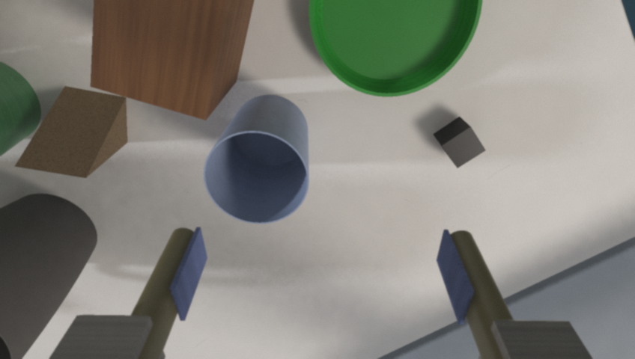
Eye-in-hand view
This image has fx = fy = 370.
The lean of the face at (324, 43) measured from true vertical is 26 degrees.
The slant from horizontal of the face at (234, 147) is 88 degrees.
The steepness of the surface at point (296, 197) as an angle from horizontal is 89 degrees.
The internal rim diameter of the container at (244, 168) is 2.5 inches.
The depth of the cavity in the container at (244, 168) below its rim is 3.3 inches.
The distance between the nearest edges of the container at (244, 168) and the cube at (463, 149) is 4.1 inches.
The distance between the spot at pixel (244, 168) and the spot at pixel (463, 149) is 6.8 inches.
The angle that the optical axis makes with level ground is 62 degrees.
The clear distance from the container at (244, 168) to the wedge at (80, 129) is 3.4 inches.
